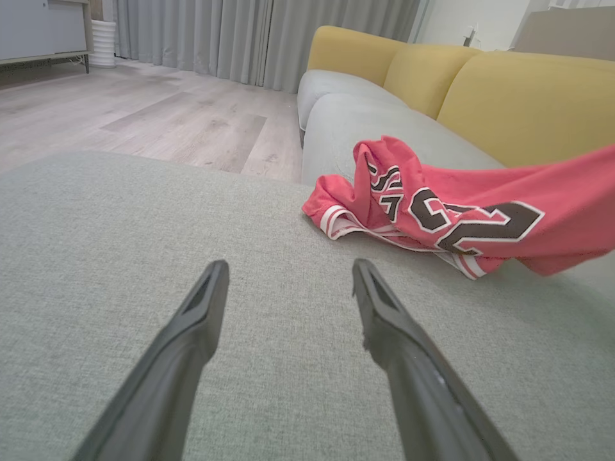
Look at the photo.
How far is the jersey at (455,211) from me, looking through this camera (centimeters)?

28.9 centimeters

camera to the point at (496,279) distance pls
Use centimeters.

30.8 centimeters

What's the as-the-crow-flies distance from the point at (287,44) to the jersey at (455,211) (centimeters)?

357.9 centimeters

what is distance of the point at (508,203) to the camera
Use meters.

0.277 meters

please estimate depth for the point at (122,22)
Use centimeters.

314.0 centimeters

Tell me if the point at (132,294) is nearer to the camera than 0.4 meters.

yes

